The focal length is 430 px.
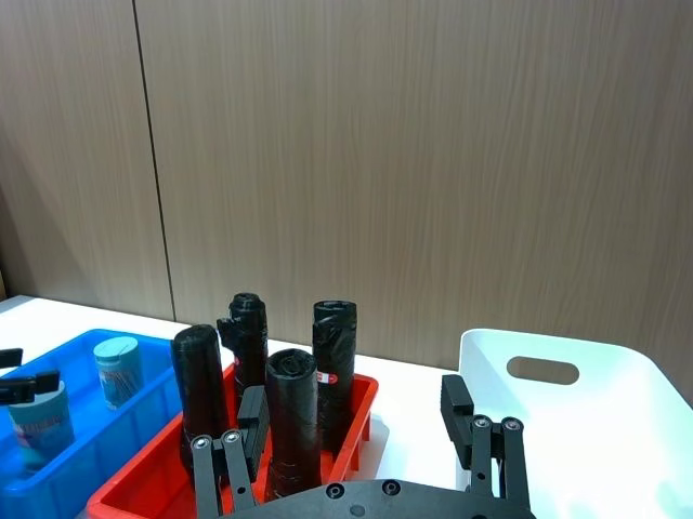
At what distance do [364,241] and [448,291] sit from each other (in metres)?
0.138

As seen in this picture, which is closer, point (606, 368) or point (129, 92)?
point (606, 368)

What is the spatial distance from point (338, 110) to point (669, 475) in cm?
53.2

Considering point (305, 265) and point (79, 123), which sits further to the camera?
point (79, 123)

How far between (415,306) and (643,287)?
0.938ft

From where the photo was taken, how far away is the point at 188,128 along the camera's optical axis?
25.42 inches

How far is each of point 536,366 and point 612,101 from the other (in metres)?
0.349

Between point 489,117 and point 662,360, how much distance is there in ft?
1.246

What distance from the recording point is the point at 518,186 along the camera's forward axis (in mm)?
529

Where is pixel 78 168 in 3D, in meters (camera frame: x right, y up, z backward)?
(-0.459, 0.159, -0.729)

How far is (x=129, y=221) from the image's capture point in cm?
73.1

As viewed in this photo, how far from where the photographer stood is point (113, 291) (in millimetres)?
792

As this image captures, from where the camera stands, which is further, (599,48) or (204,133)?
(204,133)

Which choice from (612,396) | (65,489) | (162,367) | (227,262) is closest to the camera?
(65,489)

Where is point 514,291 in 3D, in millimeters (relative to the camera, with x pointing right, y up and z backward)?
(229, -42, -571)

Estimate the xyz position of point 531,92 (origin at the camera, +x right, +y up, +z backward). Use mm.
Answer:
(217, 196, -494)

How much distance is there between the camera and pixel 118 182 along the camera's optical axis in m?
0.714

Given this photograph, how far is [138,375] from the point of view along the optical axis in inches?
20.79

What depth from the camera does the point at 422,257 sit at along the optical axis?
59.6 centimetres

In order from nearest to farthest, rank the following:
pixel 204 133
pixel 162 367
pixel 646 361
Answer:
pixel 646 361 → pixel 162 367 → pixel 204 133

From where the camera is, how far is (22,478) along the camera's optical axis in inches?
17.13

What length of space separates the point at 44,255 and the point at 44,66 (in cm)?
34.6

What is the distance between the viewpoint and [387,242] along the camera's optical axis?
60.5 cm
